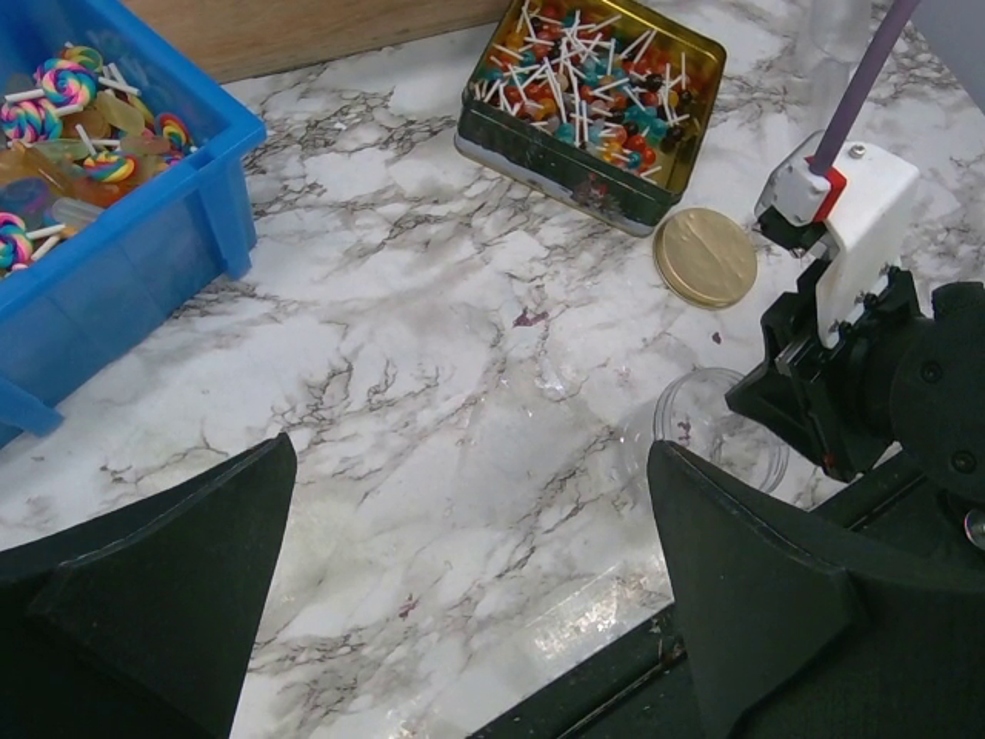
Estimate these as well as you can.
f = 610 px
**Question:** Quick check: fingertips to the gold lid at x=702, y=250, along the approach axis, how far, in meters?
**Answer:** 0.292 meters

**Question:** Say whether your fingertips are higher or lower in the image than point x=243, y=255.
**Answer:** Lower

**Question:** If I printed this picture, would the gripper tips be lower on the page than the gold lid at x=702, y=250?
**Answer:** Yes

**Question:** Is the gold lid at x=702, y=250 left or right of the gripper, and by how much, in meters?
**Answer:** Right by 0.165 meters

